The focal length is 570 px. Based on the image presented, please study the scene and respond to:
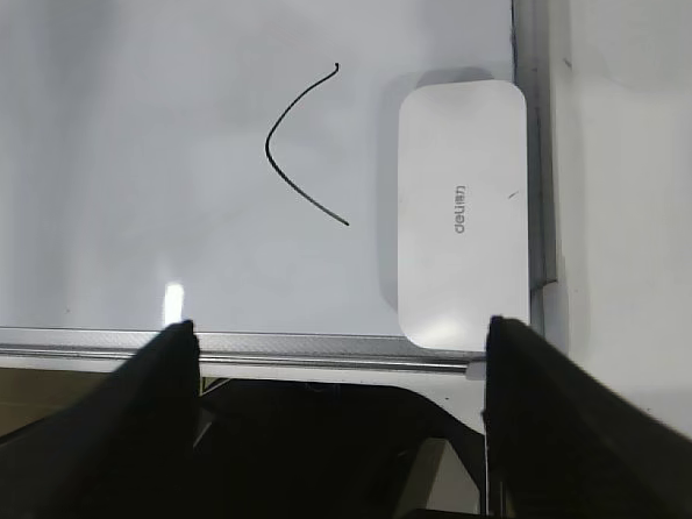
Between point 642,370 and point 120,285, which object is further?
point 120,285

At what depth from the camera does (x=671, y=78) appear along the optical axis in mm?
282

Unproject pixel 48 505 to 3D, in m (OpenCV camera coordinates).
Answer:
(-0.032, 0.027, 0.064)

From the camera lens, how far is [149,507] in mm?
96

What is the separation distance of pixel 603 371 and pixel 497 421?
199mm

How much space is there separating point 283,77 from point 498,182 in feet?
0.47

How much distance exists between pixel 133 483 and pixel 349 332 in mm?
225

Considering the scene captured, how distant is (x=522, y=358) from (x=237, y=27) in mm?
302

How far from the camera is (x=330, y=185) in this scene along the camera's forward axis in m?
0.32

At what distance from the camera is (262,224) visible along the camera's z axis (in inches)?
12.94

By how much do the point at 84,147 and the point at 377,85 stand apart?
194 millimetres

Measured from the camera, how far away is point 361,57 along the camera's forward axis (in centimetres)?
31.7

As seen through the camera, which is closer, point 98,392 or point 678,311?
point 98,392

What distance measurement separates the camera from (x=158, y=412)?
9.9 centimetres

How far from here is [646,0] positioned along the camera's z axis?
28.6cm

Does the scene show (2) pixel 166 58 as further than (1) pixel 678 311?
Yes

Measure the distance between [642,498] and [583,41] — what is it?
0.927 ft

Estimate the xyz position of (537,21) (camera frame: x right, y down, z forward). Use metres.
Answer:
(0.100, -0.124, 0.295)

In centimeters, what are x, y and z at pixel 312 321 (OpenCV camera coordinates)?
(-1.9, 3.4, 31.8)

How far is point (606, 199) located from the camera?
288mm

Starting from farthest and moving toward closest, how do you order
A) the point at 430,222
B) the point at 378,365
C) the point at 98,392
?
the point at 378,365 > the point at 430,222 > the point at 98,392

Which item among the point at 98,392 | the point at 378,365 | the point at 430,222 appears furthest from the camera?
the point at 378,365

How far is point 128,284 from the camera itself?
0.35 m
